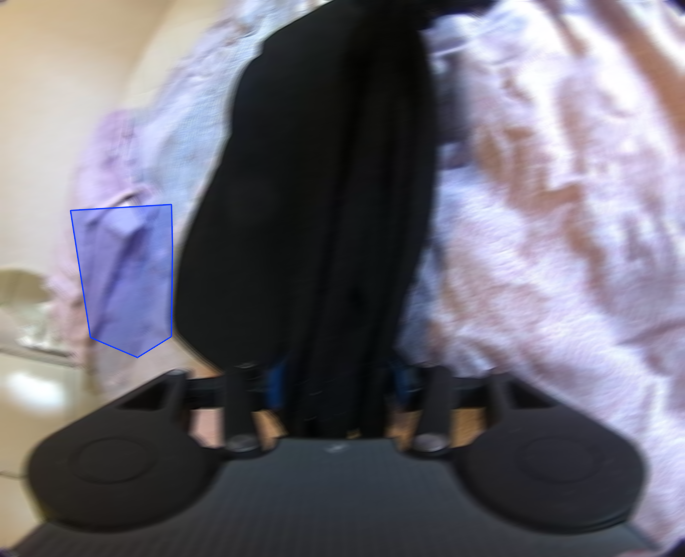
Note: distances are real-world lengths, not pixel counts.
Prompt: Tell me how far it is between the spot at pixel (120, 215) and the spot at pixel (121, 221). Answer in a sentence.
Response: The distance from the spot at pixel (120, 215) to the spot at pixel (121, 221) is 1.4 centimetres.

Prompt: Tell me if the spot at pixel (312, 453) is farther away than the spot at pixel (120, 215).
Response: no

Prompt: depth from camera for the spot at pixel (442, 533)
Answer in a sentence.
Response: The camera's distance to the spot at pixel (442, 533) comes out to 3.8 centimetres.

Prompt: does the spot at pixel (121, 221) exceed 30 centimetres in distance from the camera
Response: yes

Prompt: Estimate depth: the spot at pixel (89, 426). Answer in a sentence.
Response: The distance between the lens and the spot at pixel (89, 426) is 5.4 centimetres.

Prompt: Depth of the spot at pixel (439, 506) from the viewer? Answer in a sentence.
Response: In this image, the depth of the spot at pixel (439, 506) is roughly 4.3 centimetres.

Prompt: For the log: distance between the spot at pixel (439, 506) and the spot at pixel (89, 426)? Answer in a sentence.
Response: The distance separating the spot at pixel (439, 506) and the spot at pixel (89, 426) is roughly 7.9 centimetres.

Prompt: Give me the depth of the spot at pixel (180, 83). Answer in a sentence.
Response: In this image, the depth of the spot at pixel (180, 83) is roughly 64.0 centimetres.

